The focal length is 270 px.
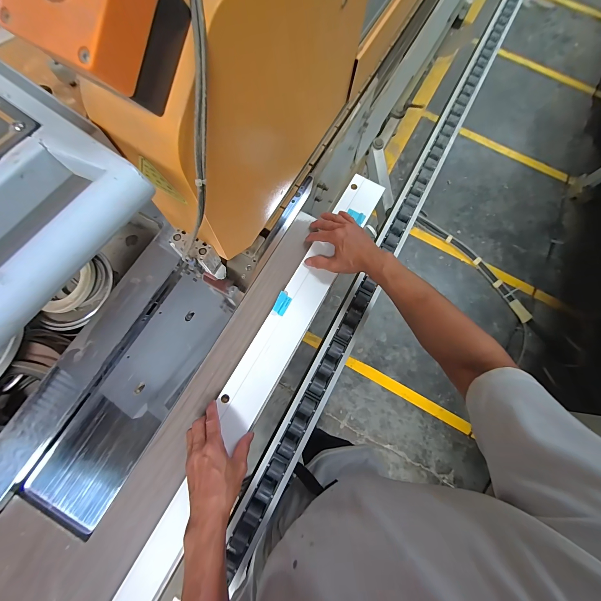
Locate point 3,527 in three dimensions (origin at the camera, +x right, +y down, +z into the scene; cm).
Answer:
(-45.6, 34.8, 41.7)

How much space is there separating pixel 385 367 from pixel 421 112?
164.1cm

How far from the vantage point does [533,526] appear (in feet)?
0.660

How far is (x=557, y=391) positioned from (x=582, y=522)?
5.385 feet

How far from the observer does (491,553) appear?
205 mm

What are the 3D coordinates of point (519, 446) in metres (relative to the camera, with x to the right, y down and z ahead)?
(0.198, 0.132, 0.246)

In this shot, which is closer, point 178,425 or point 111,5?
point 111,5

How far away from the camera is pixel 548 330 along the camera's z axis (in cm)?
145.7

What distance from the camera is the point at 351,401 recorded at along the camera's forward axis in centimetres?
135.6

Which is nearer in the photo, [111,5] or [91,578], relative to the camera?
[111,5]

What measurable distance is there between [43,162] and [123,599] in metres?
0.563

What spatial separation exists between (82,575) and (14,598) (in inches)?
3.83

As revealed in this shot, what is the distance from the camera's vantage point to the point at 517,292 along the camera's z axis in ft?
5.088

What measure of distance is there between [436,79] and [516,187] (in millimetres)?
978

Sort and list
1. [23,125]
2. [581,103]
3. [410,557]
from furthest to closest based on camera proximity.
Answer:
[581,103] > [410,557] > [23,125]

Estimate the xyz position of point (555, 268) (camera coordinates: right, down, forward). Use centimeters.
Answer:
(147.5, -18.5, 157.2)

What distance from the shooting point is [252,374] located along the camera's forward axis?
0.485 metres

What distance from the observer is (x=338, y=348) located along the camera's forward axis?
523 millimetres

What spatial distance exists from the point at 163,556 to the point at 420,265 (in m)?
1.574

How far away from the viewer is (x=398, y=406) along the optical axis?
1356mm

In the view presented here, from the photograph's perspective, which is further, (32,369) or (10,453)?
(32,369)

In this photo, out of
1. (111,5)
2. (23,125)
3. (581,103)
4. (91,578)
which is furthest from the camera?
(581,103)

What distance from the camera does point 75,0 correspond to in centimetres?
15.2
